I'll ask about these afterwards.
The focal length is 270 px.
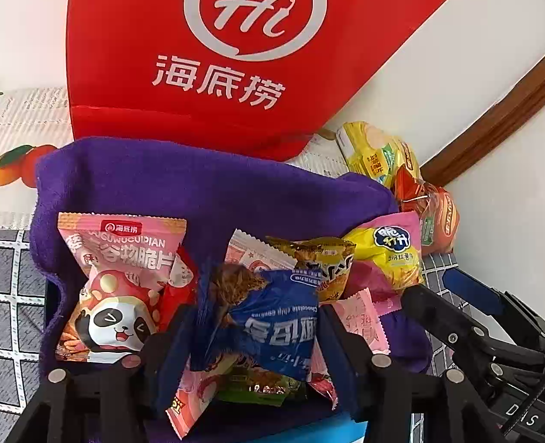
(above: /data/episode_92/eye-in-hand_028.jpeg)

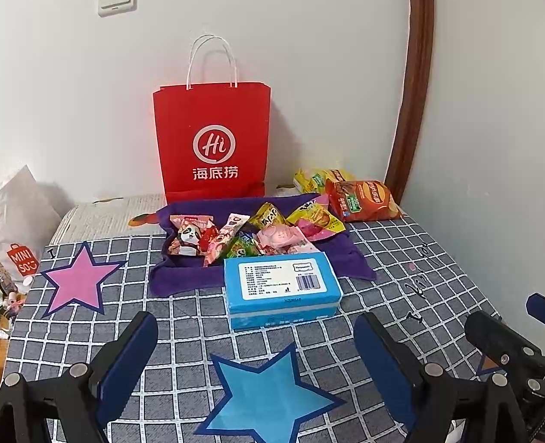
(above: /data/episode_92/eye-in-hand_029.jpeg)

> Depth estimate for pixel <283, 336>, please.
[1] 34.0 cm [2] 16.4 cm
1
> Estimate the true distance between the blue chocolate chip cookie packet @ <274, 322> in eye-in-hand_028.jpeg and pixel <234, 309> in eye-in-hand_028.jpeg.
1.8 cm.
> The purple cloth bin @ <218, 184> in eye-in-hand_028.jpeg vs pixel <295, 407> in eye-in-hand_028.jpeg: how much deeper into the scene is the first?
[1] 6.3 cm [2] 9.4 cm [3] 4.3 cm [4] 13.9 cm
1
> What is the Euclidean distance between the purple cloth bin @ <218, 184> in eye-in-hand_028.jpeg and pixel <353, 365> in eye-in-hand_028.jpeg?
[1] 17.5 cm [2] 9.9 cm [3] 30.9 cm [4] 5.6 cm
1
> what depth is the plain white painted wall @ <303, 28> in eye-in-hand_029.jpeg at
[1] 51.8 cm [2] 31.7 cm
1
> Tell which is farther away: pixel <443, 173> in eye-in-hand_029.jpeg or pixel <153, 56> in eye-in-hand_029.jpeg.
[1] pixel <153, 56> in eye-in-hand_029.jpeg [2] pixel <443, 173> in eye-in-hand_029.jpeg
2
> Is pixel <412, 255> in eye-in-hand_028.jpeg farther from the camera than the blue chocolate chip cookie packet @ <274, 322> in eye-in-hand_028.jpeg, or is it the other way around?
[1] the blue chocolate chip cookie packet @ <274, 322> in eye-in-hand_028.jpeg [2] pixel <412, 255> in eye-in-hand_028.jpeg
2
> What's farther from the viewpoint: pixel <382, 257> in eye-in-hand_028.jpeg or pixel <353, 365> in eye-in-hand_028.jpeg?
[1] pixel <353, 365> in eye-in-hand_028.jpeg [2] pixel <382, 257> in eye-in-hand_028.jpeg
2
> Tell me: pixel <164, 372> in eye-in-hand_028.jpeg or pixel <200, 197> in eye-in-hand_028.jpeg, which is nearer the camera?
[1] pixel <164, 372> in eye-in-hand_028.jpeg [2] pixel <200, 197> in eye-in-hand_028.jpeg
1
